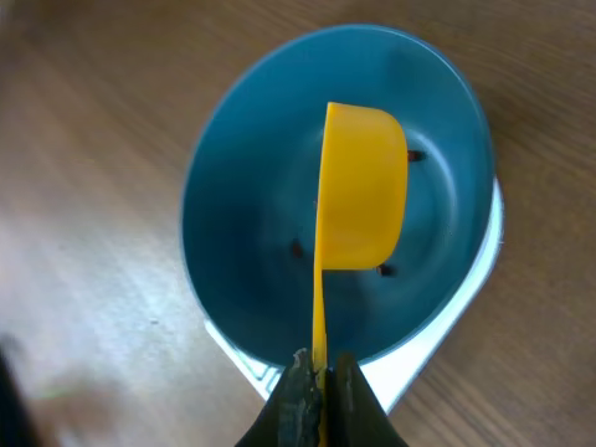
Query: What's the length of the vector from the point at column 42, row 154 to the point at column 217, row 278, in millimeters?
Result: approximately 456 millimeters
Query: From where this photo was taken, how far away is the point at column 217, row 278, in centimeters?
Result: approximately 23.2 centimeters
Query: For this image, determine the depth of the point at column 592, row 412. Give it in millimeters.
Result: approximately 194 millimeters
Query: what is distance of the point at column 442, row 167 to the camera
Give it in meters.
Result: approximately 0.221 meters
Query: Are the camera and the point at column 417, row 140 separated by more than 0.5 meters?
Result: no
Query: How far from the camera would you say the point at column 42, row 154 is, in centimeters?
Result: approximately 55.9 centimeters
